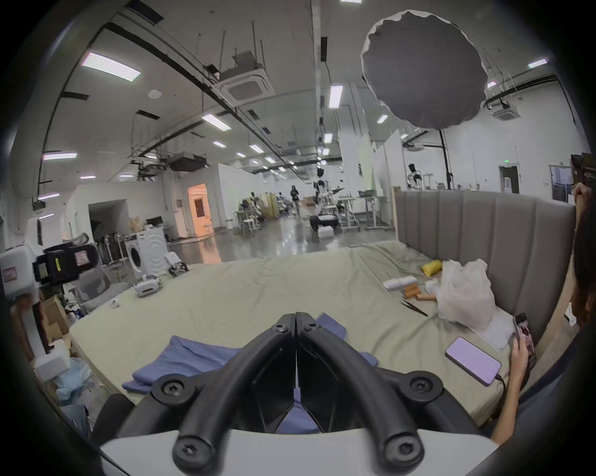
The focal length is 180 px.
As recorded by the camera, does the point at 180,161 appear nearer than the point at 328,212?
No

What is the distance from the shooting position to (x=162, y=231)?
8.108ft

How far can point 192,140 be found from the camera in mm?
6347

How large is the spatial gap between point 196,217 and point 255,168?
3.480 m

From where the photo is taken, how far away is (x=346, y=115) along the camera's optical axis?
5337mm

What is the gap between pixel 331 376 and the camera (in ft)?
0.200

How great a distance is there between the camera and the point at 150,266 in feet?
7.080

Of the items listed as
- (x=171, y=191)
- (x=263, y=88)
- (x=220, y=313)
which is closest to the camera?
(x=220, y=313)

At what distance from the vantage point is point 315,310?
23.08 inches

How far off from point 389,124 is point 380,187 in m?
5.546

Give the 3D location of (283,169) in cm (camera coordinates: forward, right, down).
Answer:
(759.2, -65.6, -312.2)

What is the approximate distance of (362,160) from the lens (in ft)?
13.574

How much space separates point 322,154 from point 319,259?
286.84 inches

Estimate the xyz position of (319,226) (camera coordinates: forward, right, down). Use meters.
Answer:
(4.272, 0.509, -0.281)

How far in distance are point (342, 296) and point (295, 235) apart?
3.839m

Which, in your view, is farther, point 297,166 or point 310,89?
point 297,166

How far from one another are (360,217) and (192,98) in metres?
6.838

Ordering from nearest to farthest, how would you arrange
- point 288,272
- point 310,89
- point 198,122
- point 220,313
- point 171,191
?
1. point 220,313
2. point 288,272
3. point 198,122
4. point 310,89
5. point 171,191

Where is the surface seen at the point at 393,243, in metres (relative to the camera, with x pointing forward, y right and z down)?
(1.096, 0.647, 0.036)

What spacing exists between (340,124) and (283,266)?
252.66 inches

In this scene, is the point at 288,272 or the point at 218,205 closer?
the point at 288,272

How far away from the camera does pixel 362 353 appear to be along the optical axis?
0.362m

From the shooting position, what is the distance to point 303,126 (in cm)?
699.3
